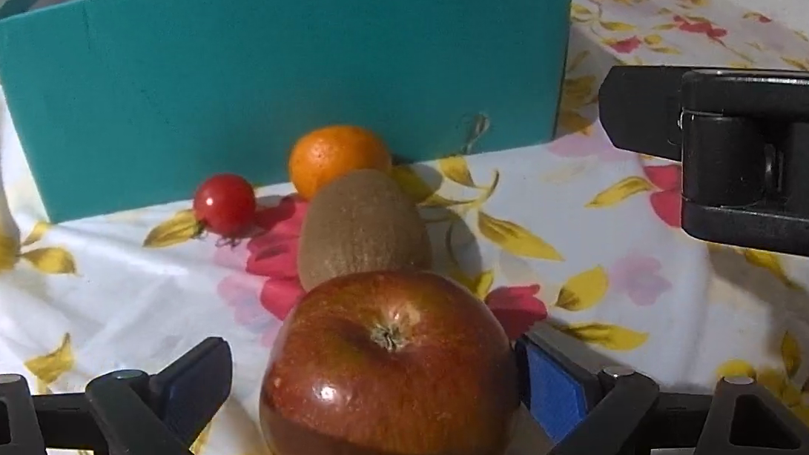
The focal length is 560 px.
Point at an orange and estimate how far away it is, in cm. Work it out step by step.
Pixel: (341, 159)
Opposite edges: (289, 172), (383, 141)
Apparent span = √((383 - 289)² + (172 - 141)²) = 99 px
Real span ≈ 4.3 cm
Distance from the camera = focal length · real span / apparent span = 560 · 4.3 / 99 = 24.3 cm
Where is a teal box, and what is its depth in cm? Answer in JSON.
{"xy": [278, 70], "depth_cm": 23.8}
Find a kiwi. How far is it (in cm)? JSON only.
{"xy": [363, 230], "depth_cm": 18.8}
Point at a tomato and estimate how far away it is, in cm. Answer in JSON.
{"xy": [224, 201], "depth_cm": 23.4}
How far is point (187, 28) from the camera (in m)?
0.216
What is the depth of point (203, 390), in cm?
11.6
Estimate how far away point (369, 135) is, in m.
0.244
